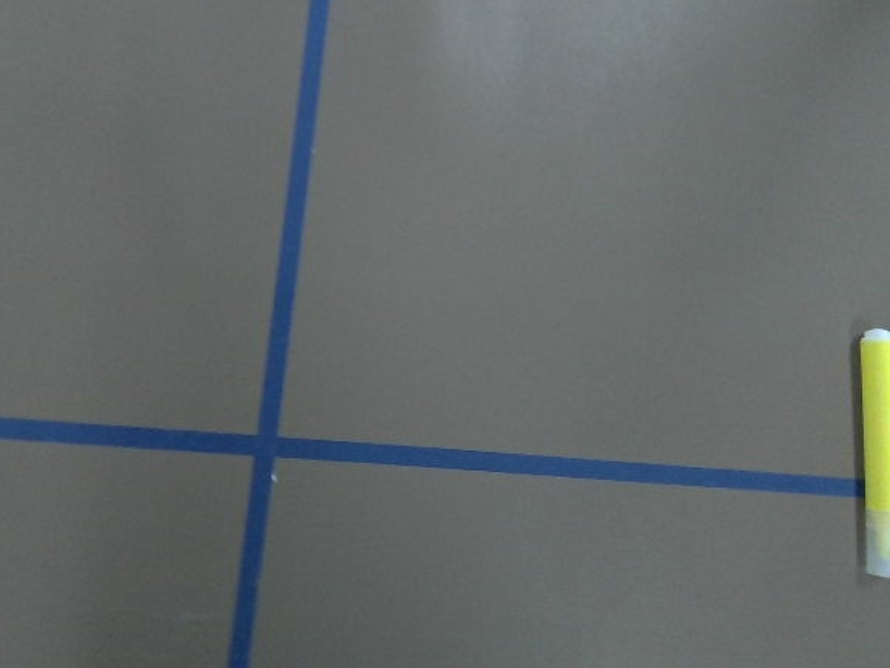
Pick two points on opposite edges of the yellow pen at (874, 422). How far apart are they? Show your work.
True size ≈ 13.9 cm
Edges: (874, 329), (874, 576)
Apparent size = 576 - 329 = 247 px
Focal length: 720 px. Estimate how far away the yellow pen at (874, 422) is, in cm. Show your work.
Distance from the camera = focal length × true size / apparent size = 720 × 13.9 / 247 = 40.5 cm
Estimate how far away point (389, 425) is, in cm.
36.4
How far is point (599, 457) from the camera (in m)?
0.380
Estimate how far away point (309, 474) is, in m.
0.356
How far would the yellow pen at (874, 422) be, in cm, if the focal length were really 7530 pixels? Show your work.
Distance from the camera = focal length × true size / apparent size = 7530 × 13.9 / 247 = 423.8 cm
